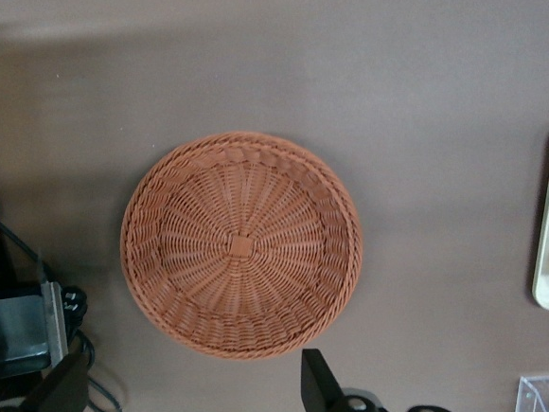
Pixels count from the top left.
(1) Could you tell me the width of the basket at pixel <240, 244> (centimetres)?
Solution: 28.9
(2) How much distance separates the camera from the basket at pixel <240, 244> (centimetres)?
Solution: 48.6
